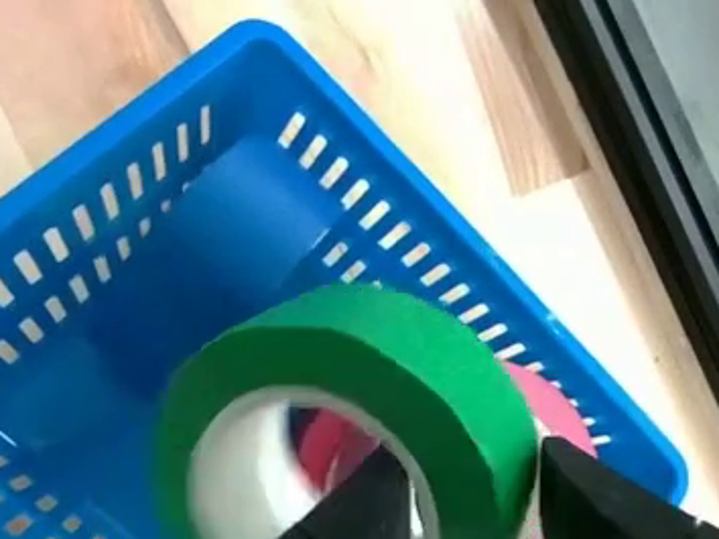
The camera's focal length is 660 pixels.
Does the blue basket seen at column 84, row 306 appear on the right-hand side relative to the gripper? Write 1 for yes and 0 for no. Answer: 0
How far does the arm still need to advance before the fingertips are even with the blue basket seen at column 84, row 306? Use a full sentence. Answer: Along the tool axis, the blue basket seen at column 84, row 306 sits beyond the tool tip by 2.2 in.
